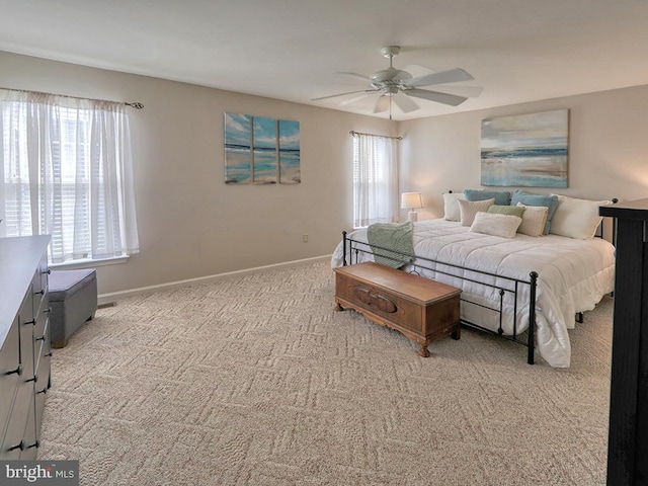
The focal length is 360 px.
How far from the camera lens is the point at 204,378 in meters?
2.43

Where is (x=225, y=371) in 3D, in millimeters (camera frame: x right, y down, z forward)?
(-687, 891, 2518)

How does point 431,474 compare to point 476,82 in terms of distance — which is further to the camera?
point 476,82

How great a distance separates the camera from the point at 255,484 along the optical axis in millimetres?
1581

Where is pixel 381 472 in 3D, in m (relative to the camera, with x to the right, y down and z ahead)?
(0.26, 1.04, 1.64)

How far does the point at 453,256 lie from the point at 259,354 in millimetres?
1848

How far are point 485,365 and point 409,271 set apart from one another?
1203 mm

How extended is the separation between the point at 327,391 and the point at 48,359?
1.69m

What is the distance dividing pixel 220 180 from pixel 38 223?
6.28 ft

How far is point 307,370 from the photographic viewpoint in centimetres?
253

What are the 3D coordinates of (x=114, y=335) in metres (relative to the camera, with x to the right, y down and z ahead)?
(-1.78, 0.79, 3.07)

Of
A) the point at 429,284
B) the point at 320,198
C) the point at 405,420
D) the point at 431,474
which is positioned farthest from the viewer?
the point at 320,198

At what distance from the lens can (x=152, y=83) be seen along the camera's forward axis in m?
4.00

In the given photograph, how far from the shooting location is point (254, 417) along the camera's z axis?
2.02m

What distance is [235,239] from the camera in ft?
15.8

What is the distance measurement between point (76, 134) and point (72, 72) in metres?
0.60

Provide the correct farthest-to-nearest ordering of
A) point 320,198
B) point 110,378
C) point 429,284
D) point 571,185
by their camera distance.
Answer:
point 320,198
point 571,185
point 429,284
point 110,378

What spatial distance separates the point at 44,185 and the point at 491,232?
4.50 metres

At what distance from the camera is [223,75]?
12.7ft

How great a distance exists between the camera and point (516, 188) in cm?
508

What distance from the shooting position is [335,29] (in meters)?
2.70

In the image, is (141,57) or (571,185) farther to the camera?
(571,185)

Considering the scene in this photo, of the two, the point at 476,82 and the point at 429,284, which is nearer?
the point at 429,284
